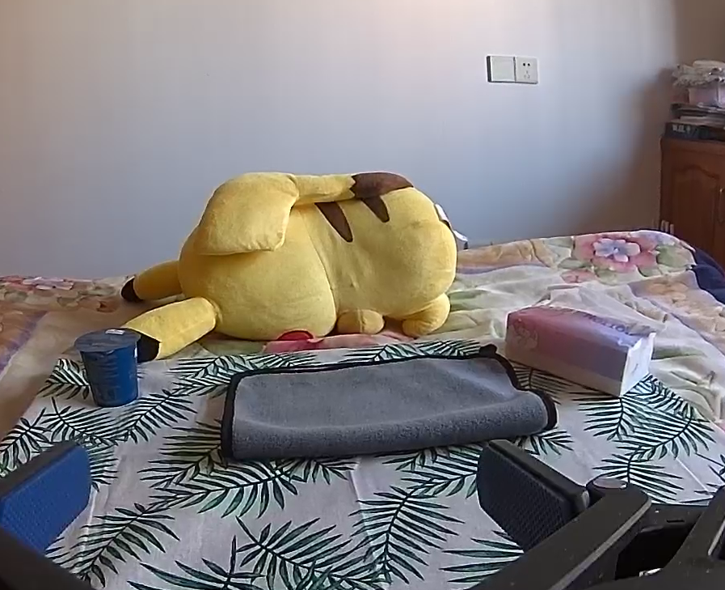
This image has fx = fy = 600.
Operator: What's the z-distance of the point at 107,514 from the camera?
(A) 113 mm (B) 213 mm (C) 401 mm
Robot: C
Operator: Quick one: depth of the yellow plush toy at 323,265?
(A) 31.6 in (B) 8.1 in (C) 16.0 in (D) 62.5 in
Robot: A
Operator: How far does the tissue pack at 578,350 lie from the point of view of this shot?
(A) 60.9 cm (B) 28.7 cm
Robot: A
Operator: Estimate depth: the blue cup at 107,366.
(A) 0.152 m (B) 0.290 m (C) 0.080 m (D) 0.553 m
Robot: D
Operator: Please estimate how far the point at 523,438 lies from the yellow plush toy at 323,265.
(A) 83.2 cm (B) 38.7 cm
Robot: B
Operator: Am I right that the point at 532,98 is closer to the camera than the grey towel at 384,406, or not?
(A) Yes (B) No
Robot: B
